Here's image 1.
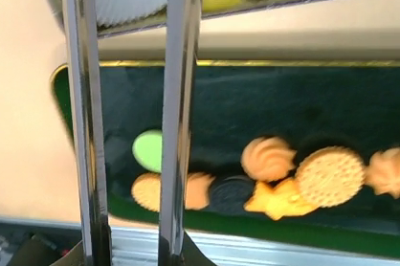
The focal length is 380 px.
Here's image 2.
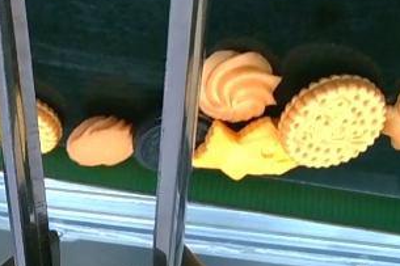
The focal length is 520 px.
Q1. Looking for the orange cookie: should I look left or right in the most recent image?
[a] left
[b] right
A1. [b]

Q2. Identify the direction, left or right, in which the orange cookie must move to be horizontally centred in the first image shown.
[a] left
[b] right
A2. [a]

